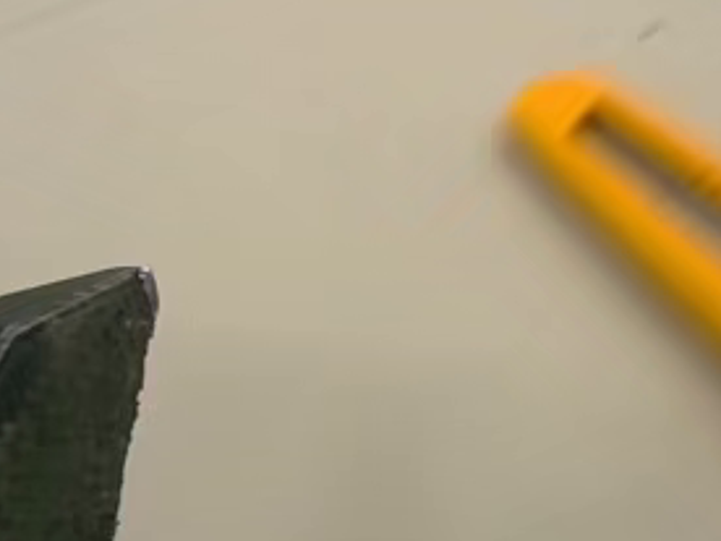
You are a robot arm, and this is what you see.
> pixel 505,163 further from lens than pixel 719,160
yes
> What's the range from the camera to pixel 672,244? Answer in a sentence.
I'd estimate 0.186 meters.
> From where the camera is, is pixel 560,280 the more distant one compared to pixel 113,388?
yes
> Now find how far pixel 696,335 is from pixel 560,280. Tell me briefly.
0.031 meters or so.
